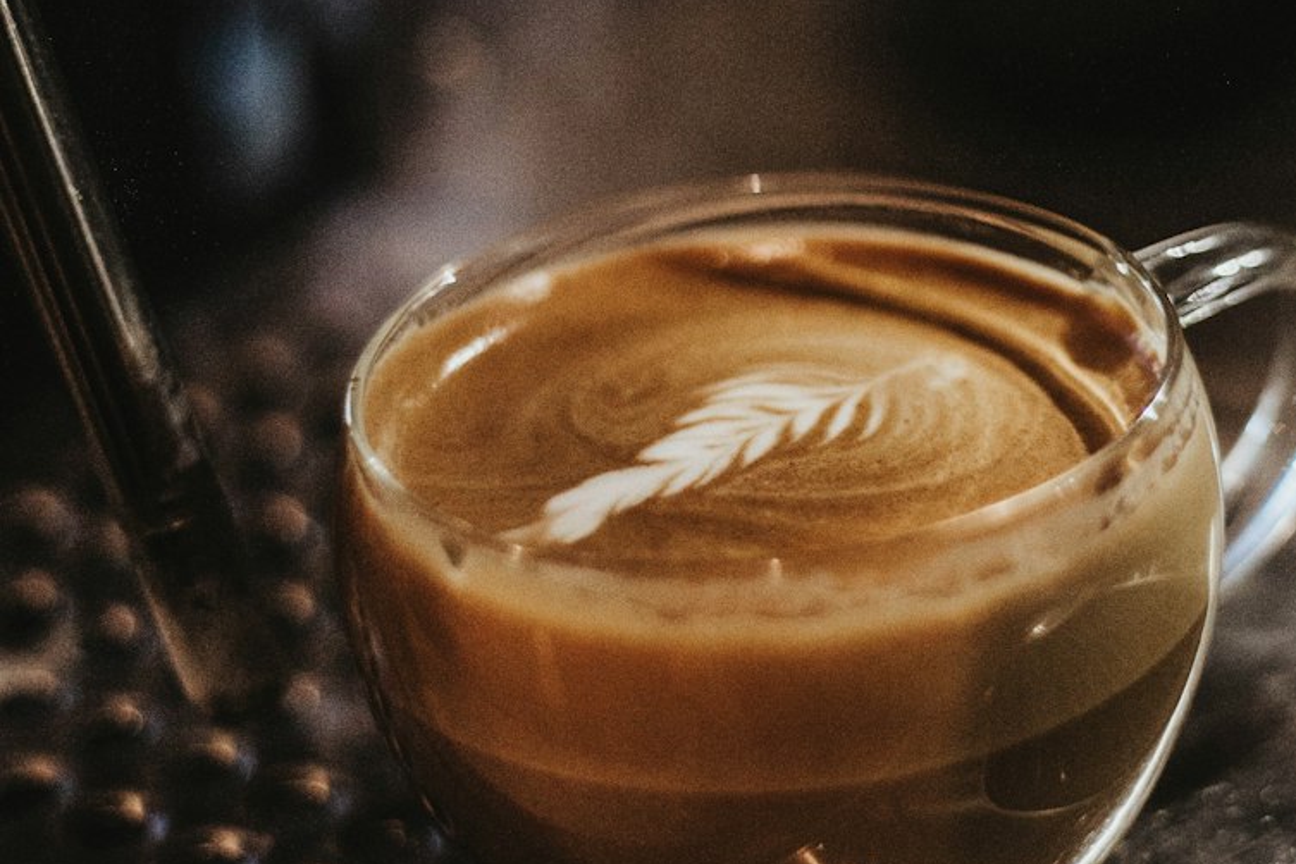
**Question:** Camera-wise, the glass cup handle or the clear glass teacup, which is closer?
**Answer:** the clear glass teacup

